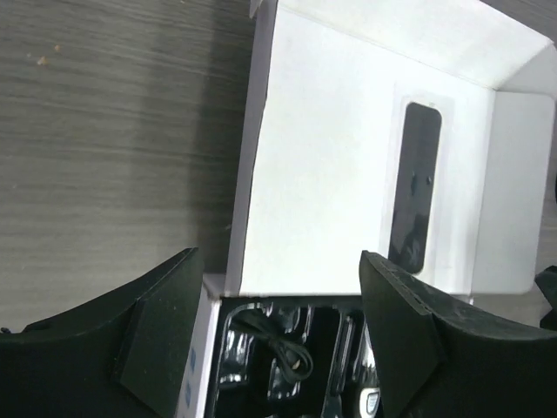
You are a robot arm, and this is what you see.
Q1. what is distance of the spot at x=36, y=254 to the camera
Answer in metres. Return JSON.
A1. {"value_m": 0.262}

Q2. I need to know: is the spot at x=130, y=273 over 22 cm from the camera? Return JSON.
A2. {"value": true}

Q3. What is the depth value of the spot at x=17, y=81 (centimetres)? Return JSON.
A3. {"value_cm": 24.4}

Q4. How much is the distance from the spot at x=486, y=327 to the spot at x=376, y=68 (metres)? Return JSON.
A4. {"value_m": 0.272}

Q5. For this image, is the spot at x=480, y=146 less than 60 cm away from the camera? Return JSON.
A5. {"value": true}

